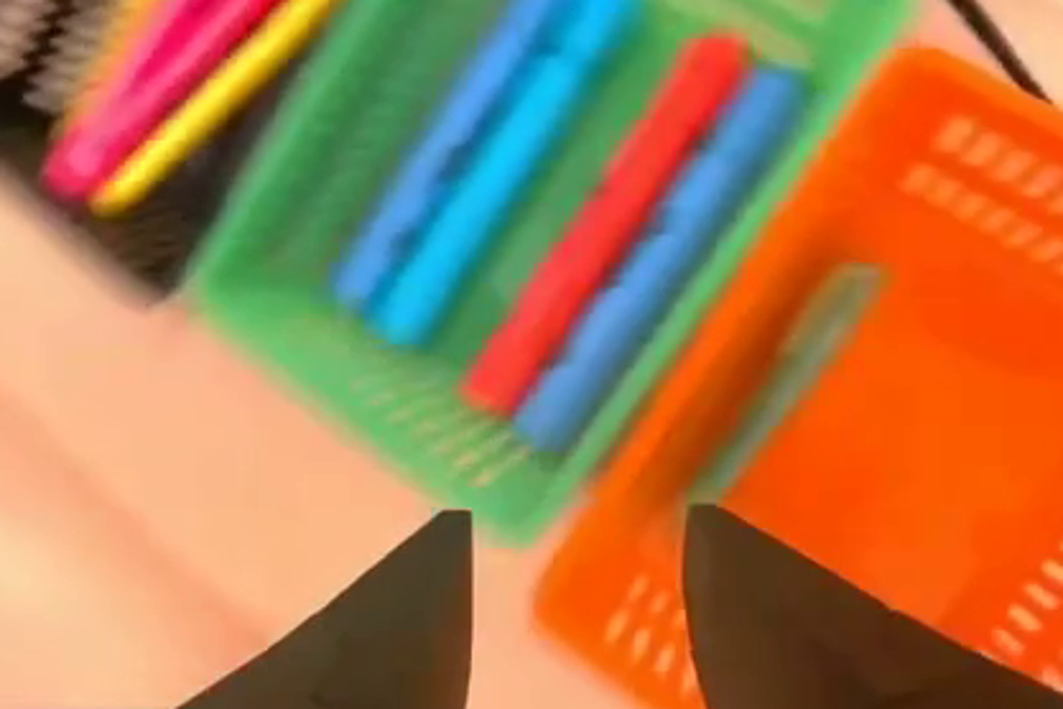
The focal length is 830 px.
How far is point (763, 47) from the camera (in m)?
0.215
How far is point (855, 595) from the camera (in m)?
0.078
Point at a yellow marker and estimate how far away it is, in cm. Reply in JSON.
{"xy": [299, 14], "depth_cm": 24.6}
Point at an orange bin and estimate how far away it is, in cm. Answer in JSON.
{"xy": [1041, 462], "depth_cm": 21.4}
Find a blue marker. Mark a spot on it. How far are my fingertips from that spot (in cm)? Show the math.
Where the fingertips would meet: pixel (584, 540), depth ≈ 10.9 cm
Blue marker: pixel (743, 144), depth ≈ 21.8 cm
Ahead = object depth - fingertip depth = 21.8 - 10.9 = 10.9 cm
Right of the fingertips ≈ 5.3 cm
Down from the fingertips ≈ -8.6 cm
Total distance = √(ahead² + right² + down²) = √(10.9² + 5.3² + (-8.6)²) = 14.9 cm
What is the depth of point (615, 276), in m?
0.231
